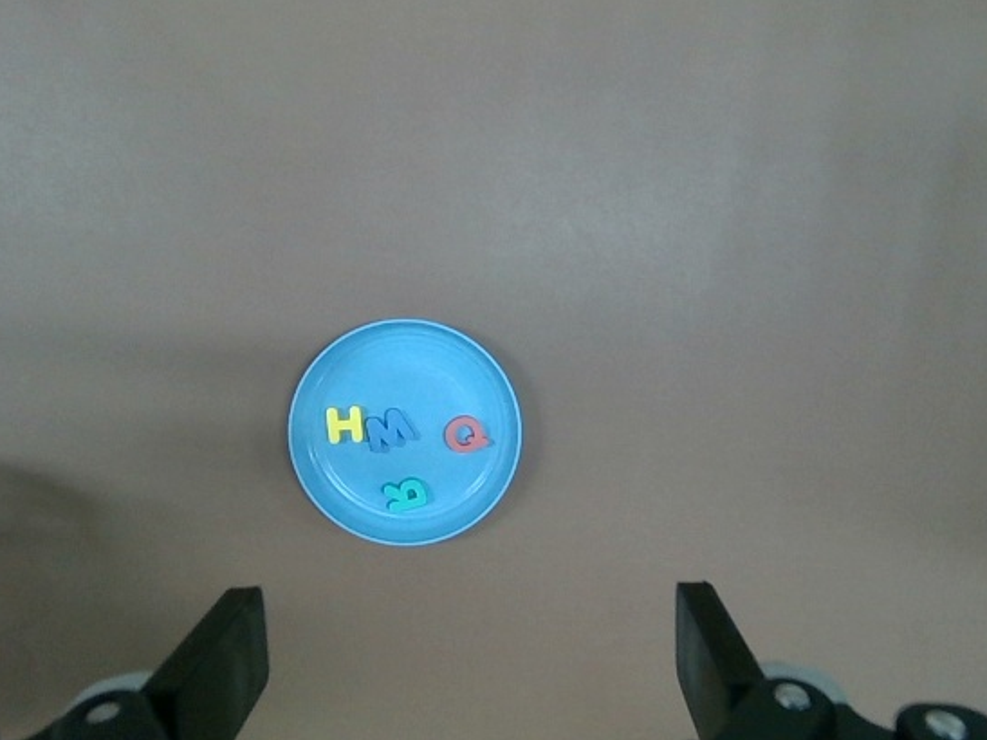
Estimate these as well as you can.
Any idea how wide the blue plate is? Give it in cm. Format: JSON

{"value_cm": 19.8}

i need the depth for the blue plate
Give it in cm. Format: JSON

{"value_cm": 61.1}

